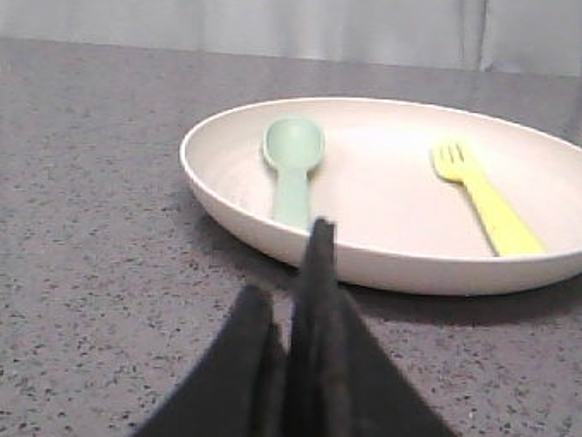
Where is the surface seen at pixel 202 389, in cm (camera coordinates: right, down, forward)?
(-0.9, 1.8, 9.2)

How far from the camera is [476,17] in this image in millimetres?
762

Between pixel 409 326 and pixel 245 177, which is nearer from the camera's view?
pixel 409 326

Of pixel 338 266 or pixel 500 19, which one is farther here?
pixel 500 19

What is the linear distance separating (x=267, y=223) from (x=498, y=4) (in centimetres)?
49.7

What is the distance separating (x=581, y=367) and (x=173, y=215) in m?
0.202

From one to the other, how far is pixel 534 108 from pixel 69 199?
394 millimetres

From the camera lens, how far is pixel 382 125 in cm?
52.0

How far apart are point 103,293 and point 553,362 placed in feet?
0.577

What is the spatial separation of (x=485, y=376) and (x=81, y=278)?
0.541ft

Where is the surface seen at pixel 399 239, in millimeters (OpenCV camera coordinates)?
(53, 10, 408)

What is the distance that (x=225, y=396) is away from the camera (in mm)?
91

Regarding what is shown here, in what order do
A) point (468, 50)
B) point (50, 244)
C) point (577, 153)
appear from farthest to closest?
point (468, 50)
point (577, 153)
point (50, 244)

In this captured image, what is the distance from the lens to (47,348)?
30.1 centimetres

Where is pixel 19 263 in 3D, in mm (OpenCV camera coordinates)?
(-114, 18, 358)

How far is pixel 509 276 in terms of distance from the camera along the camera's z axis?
33.5 centimetres

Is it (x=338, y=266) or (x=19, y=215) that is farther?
(x=19, y=215)

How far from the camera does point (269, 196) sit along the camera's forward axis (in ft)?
1.432

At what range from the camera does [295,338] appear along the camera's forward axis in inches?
4.71

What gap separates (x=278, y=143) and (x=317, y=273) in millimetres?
354

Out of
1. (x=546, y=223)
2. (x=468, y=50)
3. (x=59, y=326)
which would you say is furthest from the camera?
(x=468, y=50)

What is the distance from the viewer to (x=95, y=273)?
35.5cm

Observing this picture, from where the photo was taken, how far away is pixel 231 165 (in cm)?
45.5
